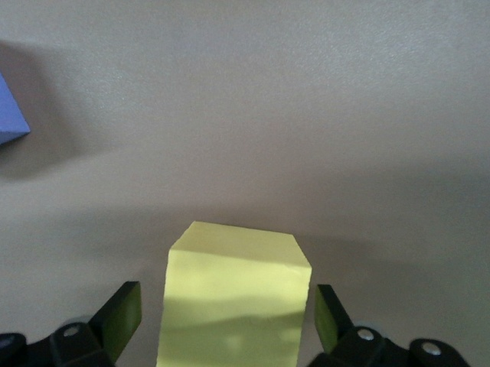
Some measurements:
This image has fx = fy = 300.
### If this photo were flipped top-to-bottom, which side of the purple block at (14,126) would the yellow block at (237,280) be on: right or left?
Right

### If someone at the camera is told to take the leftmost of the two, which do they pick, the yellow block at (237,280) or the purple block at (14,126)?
The purple block

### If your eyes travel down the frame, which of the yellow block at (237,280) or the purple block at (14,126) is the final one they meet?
The yellow block

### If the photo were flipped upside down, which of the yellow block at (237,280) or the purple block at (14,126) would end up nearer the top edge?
The yellow block

